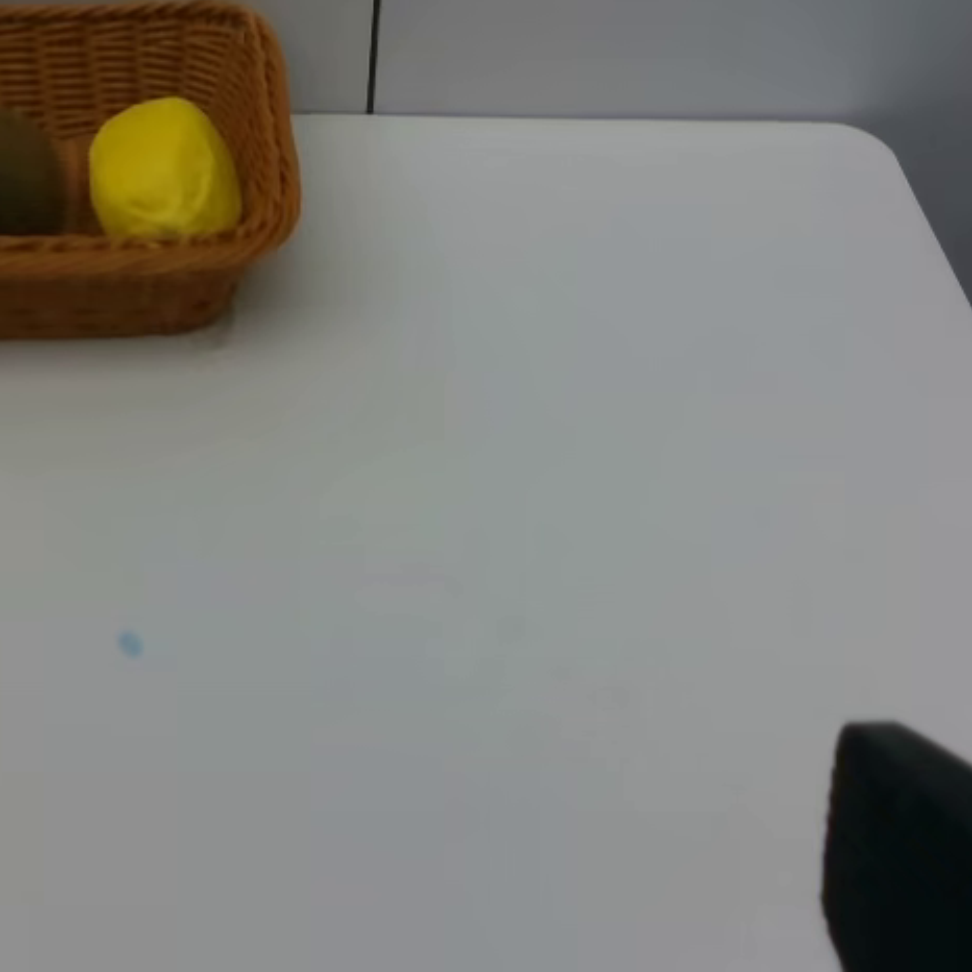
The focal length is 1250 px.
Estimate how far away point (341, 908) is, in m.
0.344
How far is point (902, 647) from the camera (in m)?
0.405
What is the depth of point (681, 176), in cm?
57.4
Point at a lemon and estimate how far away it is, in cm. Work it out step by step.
Pixel: (159, 159)
Edges: (91, 175), (233, 162)
Apparent size = sqrt((233 - 91)^2 + (175 - 162)^2) = 143 px
Physical size ≈ 5.4 cm
Depth = focal length * physical size / apparent size = 1250 * 5.4 / 143 = 47.2 cm
